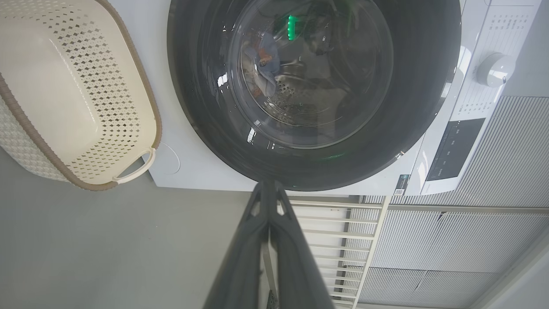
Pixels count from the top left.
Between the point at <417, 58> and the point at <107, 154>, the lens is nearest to the point at <417, 58>.
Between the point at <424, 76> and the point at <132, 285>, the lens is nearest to the point at <424, 76>.
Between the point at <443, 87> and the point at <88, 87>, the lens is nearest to the point at <443, 87>.
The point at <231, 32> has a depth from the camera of 36.4 centimetres.
